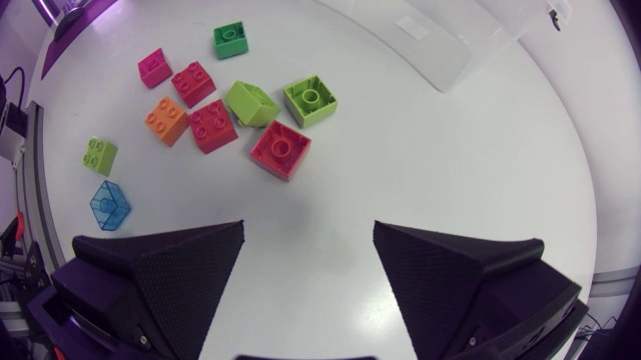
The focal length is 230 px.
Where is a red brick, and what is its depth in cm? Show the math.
Pixel: (280, 150)
Opposite edges: (267, 170), (292, 129)
Size in pixels = √((292 - 267)² + (170 - 129)²) = 48 px
True size ≈ 3.4 cm
Depth = focal length · true size / size in pixels = 230 · 3.4 / 48 = 16.3 cm
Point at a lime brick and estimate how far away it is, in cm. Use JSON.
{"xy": [311, 98], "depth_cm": 17.9}
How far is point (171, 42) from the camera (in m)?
0.21
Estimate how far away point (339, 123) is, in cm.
19.1
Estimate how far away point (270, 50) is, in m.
0.21
